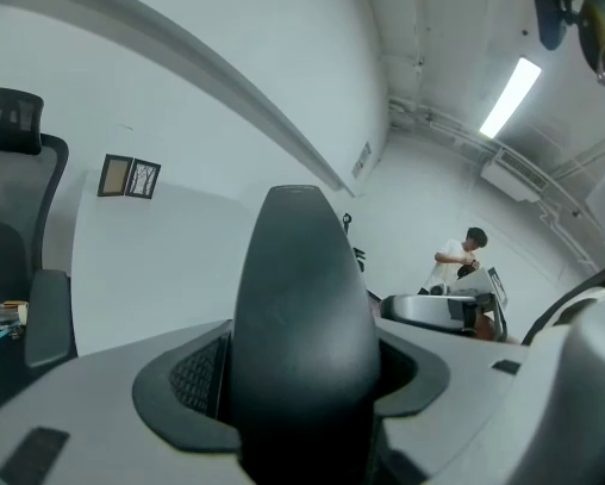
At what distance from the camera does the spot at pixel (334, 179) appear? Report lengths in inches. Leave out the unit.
95.3

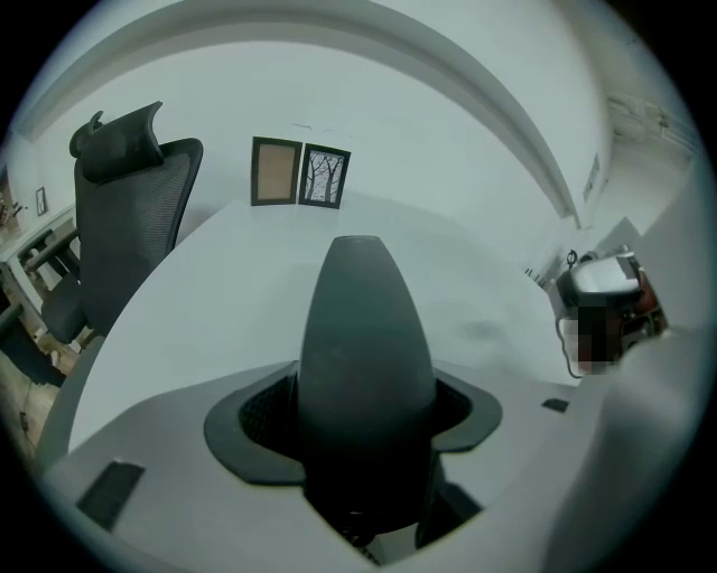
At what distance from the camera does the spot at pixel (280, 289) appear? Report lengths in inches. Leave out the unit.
6.4

